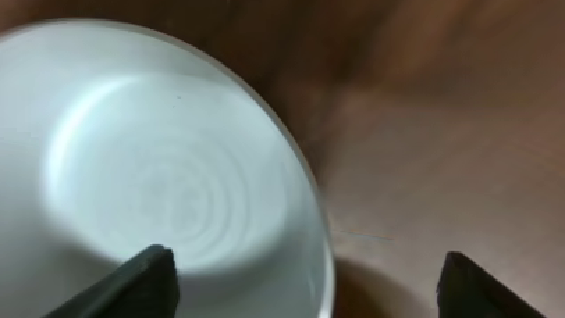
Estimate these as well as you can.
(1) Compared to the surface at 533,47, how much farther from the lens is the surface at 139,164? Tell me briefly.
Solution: Estimated 3.0 centimeters.
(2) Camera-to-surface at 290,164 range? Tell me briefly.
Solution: Around 14.8 centimeters.
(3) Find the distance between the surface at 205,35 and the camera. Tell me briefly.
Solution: That's 14.4 centimeters.
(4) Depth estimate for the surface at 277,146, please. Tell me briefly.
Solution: Close to 14.9 centimeters.
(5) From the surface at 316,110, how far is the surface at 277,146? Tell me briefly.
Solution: Close to 1.7 centimeters.
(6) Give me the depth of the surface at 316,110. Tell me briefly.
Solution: The camera is 14.5 centimeters from the surface at 316,110.
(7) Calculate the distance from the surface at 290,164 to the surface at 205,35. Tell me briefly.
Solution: About 5.0 centimeters, straight-line.
